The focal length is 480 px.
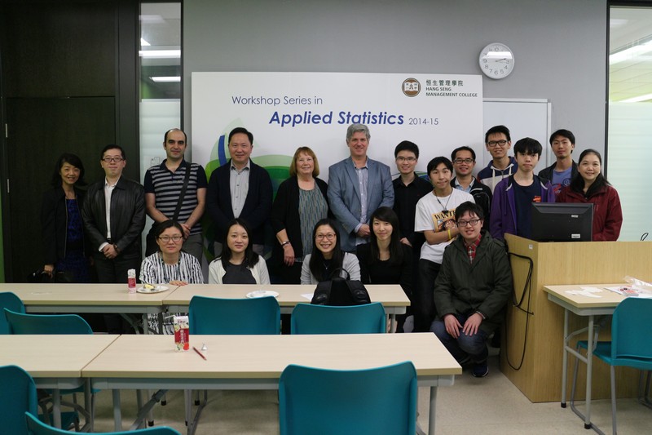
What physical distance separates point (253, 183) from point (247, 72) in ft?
3.81

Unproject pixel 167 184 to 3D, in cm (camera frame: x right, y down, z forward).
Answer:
(-138, -28, 422)

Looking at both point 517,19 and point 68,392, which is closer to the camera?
point 68,392

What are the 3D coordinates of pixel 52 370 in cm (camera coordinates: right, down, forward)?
(-98, 55, 174)

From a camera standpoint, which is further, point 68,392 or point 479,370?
point 479,370

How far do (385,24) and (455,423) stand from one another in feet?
11.9

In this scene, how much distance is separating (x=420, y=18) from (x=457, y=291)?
278cm

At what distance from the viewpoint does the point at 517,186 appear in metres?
3.80

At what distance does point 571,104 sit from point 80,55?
4.85 m

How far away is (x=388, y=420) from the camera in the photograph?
1.59 meters

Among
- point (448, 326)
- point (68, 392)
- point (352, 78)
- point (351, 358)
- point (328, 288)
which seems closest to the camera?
point (351, 358)

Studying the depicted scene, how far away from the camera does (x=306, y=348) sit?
2016 mm

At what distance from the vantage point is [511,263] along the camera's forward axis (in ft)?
11.4

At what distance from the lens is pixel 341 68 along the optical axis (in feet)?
15.5

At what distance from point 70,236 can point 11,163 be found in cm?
126

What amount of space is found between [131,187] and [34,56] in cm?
183

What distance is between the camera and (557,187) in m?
4.19

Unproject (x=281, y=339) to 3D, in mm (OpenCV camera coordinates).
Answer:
(-195, 536, 2127)

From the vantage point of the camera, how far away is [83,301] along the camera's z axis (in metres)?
2.85

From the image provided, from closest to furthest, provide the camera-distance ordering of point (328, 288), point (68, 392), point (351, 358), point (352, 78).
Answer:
1. point (351, 358)
2. point (68, 392)
3. point (328, 288)
4. point (352, 78)

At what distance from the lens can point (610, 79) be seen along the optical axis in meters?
4.93

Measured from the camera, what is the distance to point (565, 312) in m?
3.08

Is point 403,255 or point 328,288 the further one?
point 403,255
